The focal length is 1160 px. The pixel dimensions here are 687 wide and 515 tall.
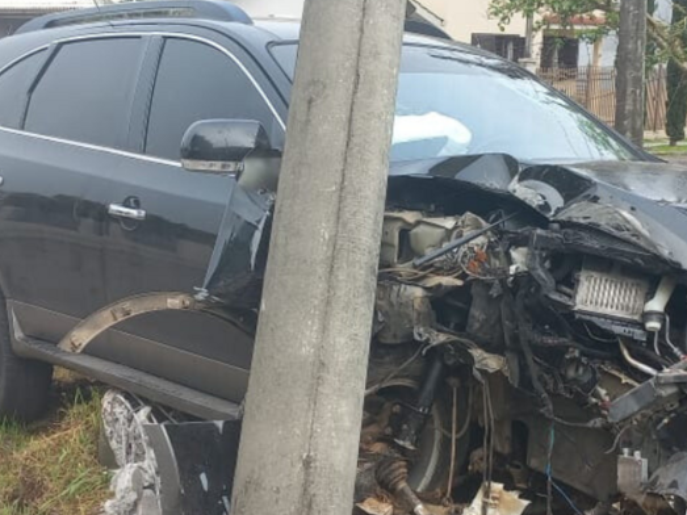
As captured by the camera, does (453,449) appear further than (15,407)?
No

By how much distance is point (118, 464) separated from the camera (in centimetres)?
438

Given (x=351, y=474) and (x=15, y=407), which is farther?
(x=15, y=407)

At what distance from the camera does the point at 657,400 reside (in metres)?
3.08

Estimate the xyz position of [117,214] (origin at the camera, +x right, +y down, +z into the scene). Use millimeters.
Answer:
(-895, -169, 4613)

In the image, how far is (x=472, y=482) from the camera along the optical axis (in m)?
3.94

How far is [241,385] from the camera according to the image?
4156mm

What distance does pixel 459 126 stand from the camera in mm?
4445

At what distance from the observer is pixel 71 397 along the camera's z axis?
5.80 metres

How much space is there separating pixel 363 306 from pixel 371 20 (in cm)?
78

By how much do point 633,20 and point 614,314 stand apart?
628 cm

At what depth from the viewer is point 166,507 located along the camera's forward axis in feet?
11.9

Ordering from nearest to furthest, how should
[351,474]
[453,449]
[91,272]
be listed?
[351,474] < [453,449] < [91,272]

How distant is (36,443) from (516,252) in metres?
2.69

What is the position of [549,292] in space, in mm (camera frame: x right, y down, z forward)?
(604, 102, 3395)

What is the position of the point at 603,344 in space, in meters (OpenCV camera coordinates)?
(0.77, 0.26, 3.41)

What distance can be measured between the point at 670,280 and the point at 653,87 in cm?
2655

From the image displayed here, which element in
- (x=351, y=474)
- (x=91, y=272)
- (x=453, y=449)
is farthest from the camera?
(x=91, y=272)

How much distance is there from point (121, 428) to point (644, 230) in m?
2.00

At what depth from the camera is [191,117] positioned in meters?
4.62

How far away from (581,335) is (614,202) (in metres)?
0.43

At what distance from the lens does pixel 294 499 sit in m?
3.14

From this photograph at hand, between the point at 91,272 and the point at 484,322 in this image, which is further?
the point at 91,272
